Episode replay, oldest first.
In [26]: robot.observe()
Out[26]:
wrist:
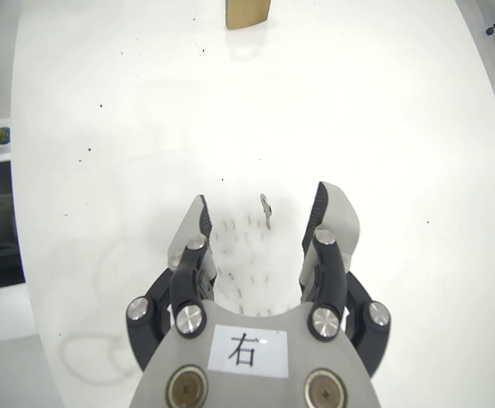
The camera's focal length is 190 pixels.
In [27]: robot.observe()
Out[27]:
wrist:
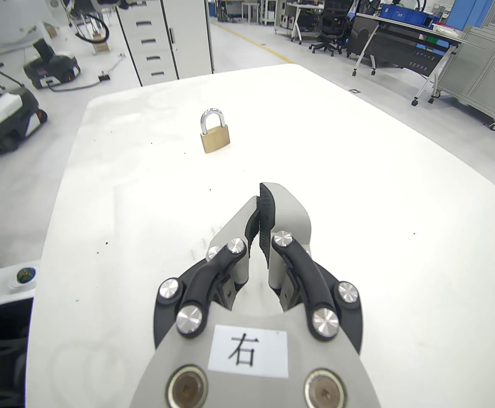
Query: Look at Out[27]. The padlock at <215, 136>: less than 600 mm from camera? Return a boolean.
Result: True
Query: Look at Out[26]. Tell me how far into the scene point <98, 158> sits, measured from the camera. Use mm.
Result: 155
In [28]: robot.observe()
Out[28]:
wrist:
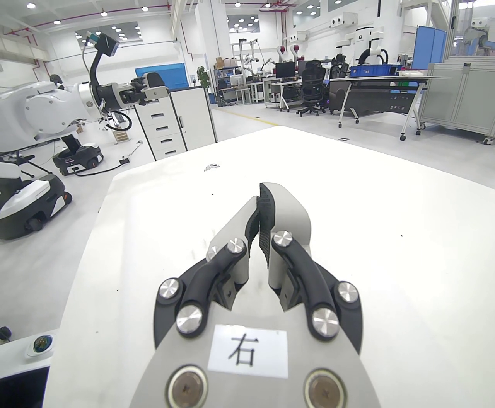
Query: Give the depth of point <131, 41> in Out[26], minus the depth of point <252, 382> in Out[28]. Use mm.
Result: 123
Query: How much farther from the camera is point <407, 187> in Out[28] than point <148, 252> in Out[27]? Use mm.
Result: 96
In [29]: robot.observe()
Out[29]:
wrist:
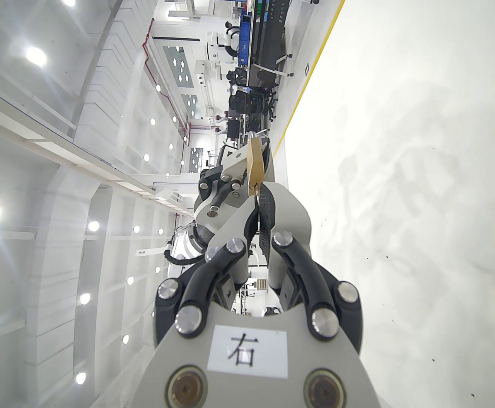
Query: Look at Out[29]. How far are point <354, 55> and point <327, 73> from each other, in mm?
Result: 86
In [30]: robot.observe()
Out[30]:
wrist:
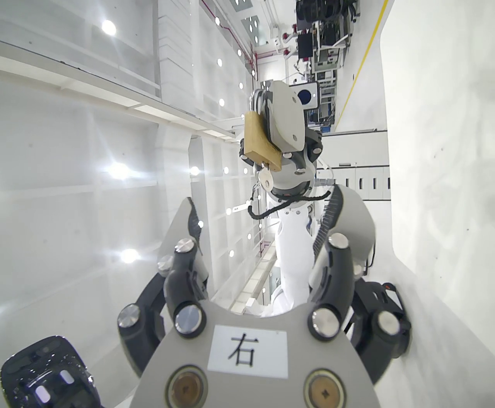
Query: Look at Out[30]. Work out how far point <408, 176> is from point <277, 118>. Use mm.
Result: 428
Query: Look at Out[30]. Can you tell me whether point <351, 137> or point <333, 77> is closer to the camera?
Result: point <351, 137>
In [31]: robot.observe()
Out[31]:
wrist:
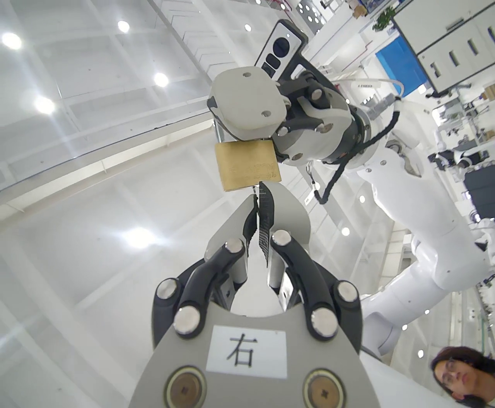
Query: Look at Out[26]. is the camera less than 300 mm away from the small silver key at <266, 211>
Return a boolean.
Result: True
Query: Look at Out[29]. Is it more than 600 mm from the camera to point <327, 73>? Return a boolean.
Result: False
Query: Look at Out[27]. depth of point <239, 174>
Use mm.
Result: 258
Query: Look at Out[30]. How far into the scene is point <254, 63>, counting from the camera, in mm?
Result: 6585
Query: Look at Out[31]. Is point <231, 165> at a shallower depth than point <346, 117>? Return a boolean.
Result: True
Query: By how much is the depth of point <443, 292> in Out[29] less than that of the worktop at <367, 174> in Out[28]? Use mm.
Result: 180
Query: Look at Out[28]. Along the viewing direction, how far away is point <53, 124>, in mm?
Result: 347
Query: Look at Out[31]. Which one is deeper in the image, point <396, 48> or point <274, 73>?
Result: point <396, 48>
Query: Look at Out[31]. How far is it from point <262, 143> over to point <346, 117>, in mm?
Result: 79
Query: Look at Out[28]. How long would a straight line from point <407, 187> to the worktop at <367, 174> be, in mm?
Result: 66
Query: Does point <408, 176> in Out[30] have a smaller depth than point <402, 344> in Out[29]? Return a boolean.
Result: False
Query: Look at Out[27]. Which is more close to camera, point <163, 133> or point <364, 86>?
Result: point <163, 133>
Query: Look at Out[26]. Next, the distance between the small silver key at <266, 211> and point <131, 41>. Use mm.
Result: 211
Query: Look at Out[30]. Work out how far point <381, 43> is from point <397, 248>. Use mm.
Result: 548
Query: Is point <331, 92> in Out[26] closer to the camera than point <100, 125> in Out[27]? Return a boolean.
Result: True
